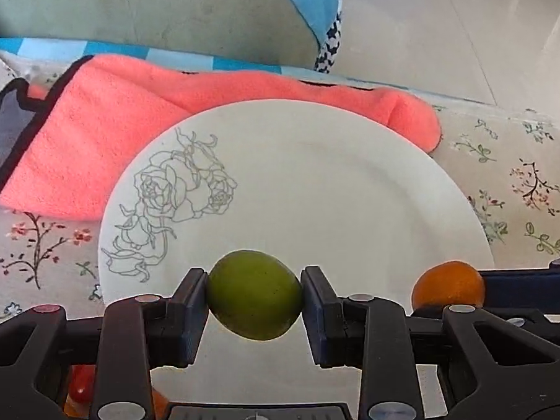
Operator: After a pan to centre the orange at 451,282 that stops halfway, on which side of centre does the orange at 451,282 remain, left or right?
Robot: right
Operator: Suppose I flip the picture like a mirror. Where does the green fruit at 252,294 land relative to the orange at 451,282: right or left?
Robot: right
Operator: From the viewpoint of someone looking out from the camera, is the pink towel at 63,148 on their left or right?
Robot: left
